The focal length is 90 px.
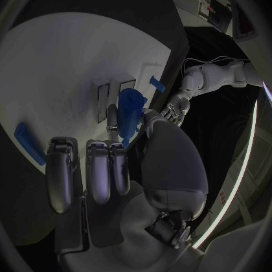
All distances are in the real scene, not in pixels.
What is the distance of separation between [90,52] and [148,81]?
17.9cm

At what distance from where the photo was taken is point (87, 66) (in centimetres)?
7.5

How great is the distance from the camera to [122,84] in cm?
11.9

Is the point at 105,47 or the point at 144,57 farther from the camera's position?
the point at 144,57

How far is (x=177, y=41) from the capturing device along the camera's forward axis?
0.228 meters

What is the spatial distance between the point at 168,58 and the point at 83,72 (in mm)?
298

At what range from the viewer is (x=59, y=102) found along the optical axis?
69 millimetres

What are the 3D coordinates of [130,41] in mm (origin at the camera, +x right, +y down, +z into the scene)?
(-6, -111, 99)

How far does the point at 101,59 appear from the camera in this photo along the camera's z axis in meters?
0.084

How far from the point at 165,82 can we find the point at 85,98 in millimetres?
398

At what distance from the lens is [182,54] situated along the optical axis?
360 mm

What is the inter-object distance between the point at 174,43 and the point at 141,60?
0.196m

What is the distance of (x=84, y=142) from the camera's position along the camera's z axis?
0.146 metres

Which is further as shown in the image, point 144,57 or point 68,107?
point 144,57

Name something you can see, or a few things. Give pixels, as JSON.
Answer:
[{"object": "blue block", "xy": [131, 113]}]

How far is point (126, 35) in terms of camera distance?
87 mm

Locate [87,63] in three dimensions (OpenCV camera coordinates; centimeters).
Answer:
(-5.2, -6.4, 7.3)

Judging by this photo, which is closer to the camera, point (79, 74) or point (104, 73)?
point (79, 74)
